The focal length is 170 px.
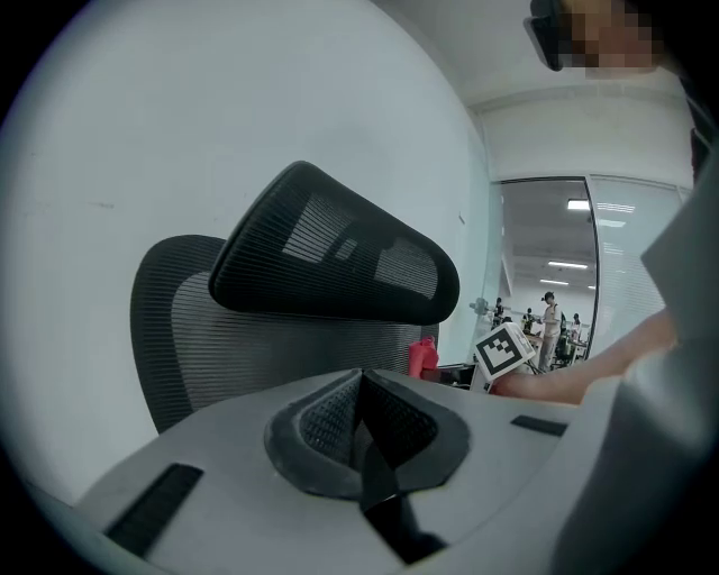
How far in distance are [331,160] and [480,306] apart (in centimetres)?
77.7

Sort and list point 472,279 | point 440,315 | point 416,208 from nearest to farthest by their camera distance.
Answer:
point 440,315
point 416,208
point 472,279

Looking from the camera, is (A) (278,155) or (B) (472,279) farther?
(B) (472,279)

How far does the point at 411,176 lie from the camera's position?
458 mm

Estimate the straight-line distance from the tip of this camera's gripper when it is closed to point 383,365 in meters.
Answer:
0.200

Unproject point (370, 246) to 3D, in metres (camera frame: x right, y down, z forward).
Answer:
(0.013, -0.054, 0.222)

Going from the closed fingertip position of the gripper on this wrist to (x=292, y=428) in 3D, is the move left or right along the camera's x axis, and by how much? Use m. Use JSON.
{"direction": "left", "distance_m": 0.033}

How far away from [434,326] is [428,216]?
14.71 inches

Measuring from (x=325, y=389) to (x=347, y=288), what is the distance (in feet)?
0.447

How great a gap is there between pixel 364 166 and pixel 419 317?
0.352 meters

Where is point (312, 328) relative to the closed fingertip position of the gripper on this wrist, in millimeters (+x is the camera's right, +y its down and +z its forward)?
(-69, 1, 101)

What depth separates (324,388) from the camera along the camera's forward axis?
81 mm

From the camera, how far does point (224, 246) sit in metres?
0.089

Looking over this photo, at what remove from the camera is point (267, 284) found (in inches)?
5.11

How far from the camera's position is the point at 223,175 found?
0.605ft

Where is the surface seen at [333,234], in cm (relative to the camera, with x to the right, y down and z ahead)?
(-2.9, -5.6, 17.4)

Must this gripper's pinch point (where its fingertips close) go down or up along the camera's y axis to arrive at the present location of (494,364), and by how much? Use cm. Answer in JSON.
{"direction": "down", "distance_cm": 5.7}

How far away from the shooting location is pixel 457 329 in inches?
32.92

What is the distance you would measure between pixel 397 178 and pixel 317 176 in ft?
1.185

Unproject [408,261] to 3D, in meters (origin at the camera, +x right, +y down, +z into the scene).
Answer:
(0.077, -0.041, 0.265)

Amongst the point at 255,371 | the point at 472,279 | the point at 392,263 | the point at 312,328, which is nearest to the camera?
the point at 255,371

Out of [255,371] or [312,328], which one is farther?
[312,328]

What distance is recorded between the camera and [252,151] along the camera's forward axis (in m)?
0.202

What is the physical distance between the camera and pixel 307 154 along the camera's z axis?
261 mm

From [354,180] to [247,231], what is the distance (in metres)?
0.316

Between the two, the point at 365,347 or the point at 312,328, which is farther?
the point at 365,347

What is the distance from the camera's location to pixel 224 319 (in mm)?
152
